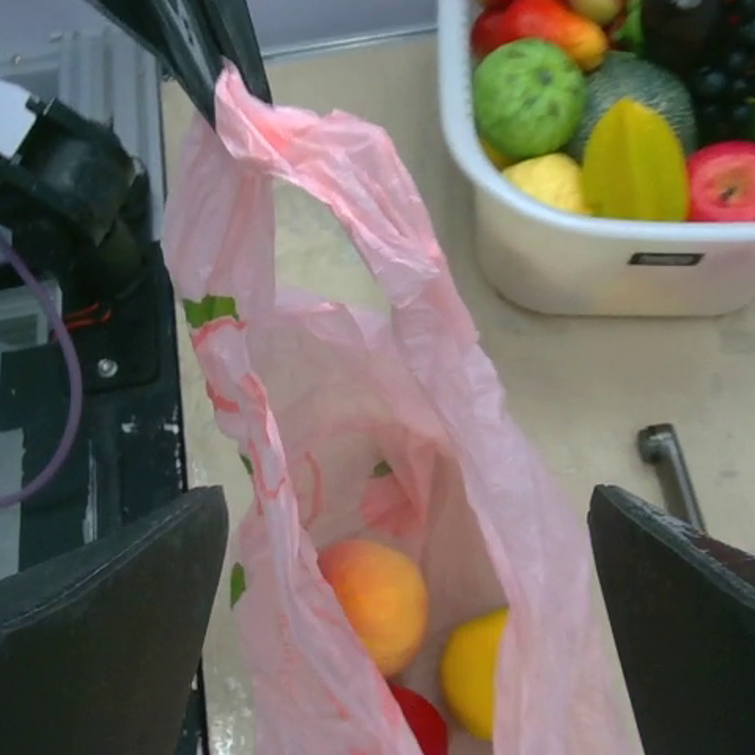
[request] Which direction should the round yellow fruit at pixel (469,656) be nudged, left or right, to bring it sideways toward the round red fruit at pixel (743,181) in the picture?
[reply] right
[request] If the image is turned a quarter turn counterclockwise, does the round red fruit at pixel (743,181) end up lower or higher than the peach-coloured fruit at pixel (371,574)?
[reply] higher
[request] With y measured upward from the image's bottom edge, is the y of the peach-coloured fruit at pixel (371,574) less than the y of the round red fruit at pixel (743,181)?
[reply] yes
